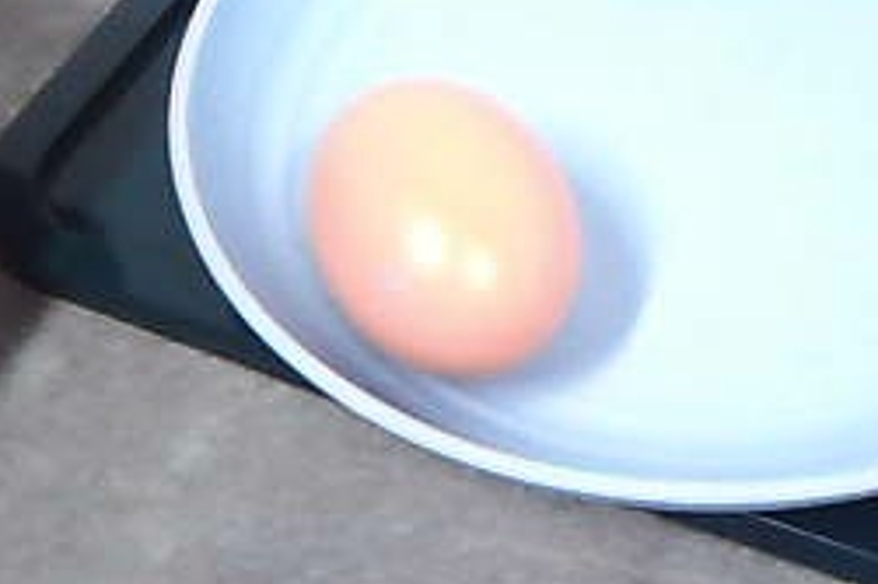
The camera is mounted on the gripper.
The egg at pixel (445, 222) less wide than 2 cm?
No.

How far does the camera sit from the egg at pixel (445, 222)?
About 249 mm.

